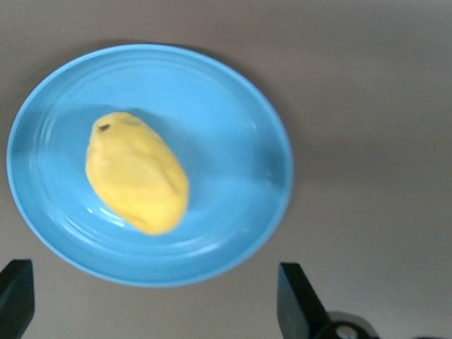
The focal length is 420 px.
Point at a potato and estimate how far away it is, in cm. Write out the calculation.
Pixel: (136, 172)
Endpoints: (93, 126), (179, 221)
Size in the image = √((179 − 93)² + (221 − 126)²) = 128 px
Physical size ≈ 8.2 cm
Depth = focal length × physical size / size in the image = 420 × 8.2 / 128 = 26.9 cm
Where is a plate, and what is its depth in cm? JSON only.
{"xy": [238, 140], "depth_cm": 28.7}
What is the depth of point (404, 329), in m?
0.352
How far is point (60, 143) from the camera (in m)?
0.293
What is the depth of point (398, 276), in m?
0.332
